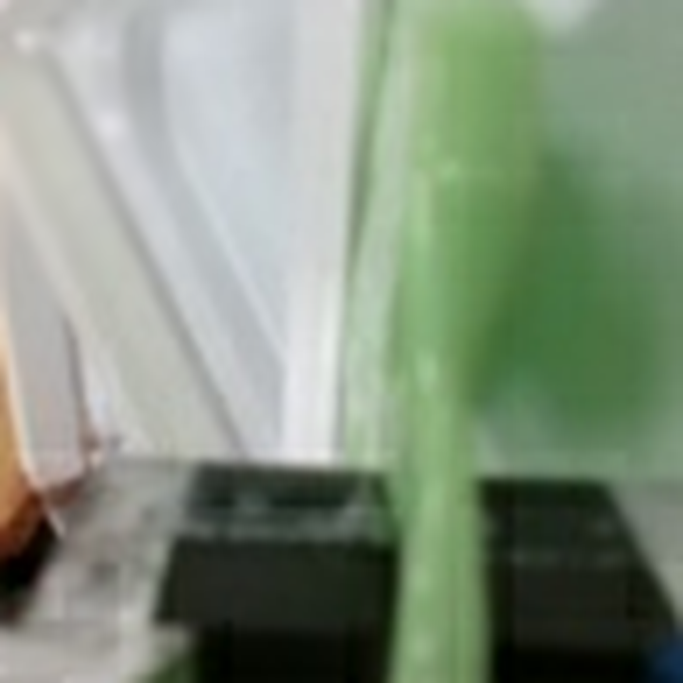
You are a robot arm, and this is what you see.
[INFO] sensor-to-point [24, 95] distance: 6 inches
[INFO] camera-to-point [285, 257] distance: 5 inches
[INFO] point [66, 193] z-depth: 6 inches
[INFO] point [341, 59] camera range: 4 inches
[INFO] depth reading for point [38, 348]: 7 inches
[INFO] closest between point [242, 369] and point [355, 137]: point [355, 137]
